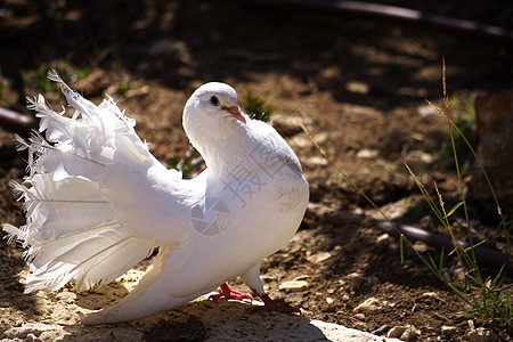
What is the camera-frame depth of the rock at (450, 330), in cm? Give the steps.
Opposite edges: (440, 330), (457, 330)
Physical span across the line of sight ≈ 9.0 cm
Span in the image = 457 − 440 = 17 px
Focal length ≈ 620 px
Depth = focal length × physical span / span in the image = 620 × 9.0 / 17 = 328.2 cm
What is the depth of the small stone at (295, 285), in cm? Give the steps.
Opposite edges: (278, 286), (309, 285)
Physical span across the line of sight ≈ 18.7 cm
Span in the image = √((309 − 278)² + (286 − 285)²) = 31 px
Depth = focal length × physical span / span in the image = 620 × 18.7 / 31 = 374.0 cm
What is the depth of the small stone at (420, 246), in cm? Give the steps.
Opposite edges: (414, 244), (427, 250)
Physical span across the line of sight ≈ 9.6 cm
Span in the image = √((427 − 414)² + (250 − 244)²) = 14 px
Depth = focal length × physical span / span in the image = 620 × 9.6 / 14 = 425.1 cm
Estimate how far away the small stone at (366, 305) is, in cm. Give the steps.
Opposite edges: (353, 310), (382, 302)
Physical span across the line of sight ≈ 17.3 cm
Span in the image = √((382 − 353)² + (310 − 302)²) = 30 px
Depth = focal length × physical span / span in the image = 620 × 17.3 / 30 = 357.5 cm
